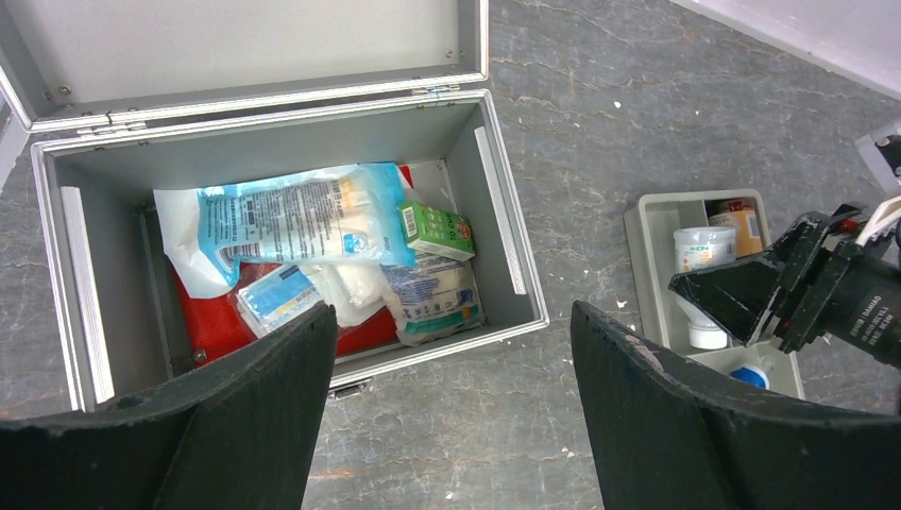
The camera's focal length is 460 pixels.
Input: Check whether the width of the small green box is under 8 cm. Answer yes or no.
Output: Yes.
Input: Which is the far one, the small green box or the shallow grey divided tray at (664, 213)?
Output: The shallow grey divided tray.
